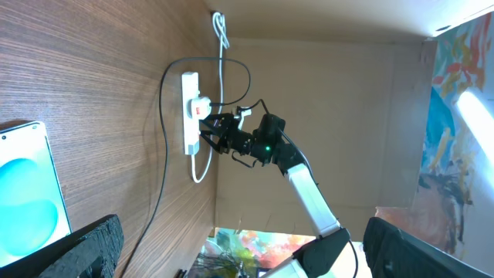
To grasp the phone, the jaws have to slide left.
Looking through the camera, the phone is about 23.1 centimetres away.
